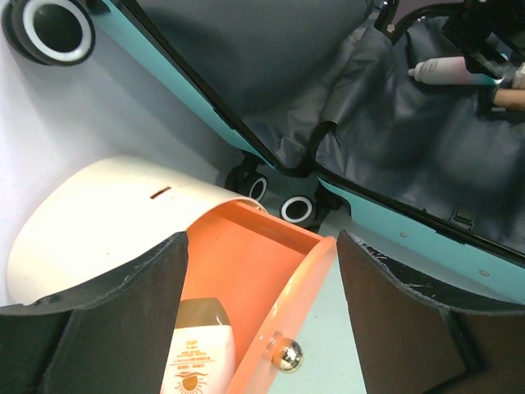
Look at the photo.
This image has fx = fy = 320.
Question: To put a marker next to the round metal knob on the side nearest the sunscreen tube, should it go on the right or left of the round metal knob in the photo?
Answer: Left

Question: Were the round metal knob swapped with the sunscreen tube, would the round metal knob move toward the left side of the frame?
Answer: Yes

